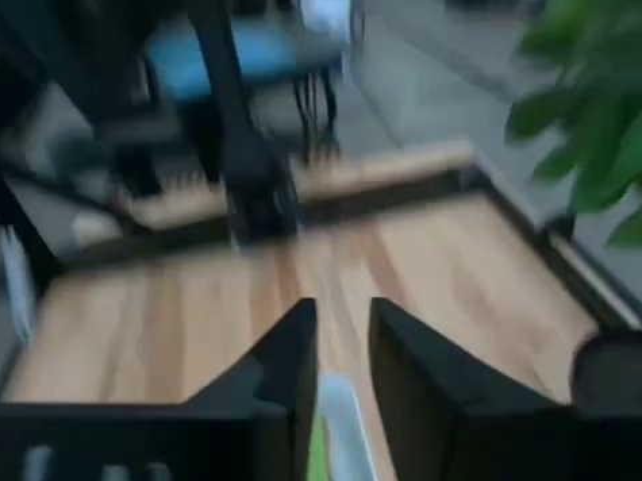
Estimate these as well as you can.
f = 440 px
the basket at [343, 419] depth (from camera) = 40.2cm
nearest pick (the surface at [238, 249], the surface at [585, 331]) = the surface at [585, 331]
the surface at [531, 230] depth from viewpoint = 63.4cm
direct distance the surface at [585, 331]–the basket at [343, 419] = 29.7cm
